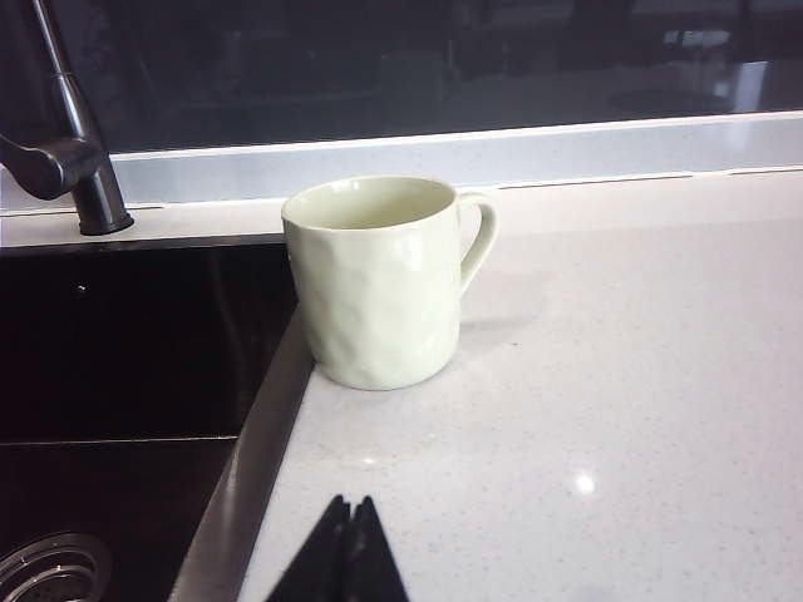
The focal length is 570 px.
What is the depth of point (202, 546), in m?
0.216
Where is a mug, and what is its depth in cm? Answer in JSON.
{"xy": [377, 279], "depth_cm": 26.2}
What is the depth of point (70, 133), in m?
0.514
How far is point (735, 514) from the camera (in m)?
0.214
